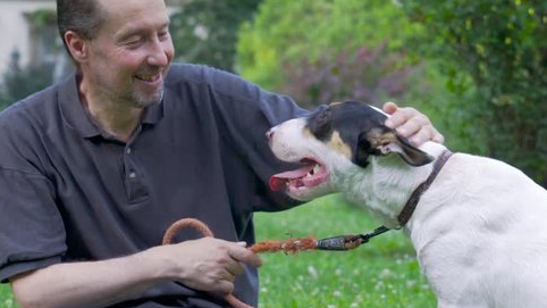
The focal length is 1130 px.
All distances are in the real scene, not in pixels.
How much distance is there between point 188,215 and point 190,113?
399 mm

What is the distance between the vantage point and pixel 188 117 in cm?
420

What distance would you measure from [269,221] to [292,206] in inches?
297

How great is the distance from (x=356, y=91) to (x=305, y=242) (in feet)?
44.1

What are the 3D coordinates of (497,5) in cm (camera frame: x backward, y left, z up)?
(-815, -163, 108)

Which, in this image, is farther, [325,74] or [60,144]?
[325,74]

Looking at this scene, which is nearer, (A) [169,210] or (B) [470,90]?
(A) [169,210]

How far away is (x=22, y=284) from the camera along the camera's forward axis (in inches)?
149

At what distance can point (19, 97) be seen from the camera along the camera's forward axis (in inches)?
1075

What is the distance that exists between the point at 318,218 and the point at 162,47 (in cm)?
868

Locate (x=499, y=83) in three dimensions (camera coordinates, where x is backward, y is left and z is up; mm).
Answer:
(-8650, -1746, 543)

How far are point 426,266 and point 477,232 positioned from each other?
0.22 m

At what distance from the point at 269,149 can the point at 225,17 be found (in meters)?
26.9

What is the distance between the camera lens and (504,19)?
27.1ft

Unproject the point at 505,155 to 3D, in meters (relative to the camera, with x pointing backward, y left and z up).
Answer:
(-8.96, -1.85, -0.01)

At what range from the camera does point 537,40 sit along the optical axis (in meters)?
8.46

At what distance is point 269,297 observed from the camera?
6847 millimetres

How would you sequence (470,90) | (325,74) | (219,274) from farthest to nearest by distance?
(325,74), (470,90), (219,274)

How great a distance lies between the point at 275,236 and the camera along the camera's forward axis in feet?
33.8

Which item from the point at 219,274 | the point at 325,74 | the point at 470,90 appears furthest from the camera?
the point at 325,74

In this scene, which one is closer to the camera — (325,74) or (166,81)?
(166,81)

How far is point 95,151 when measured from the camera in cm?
399

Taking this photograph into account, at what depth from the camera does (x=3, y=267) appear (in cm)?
380
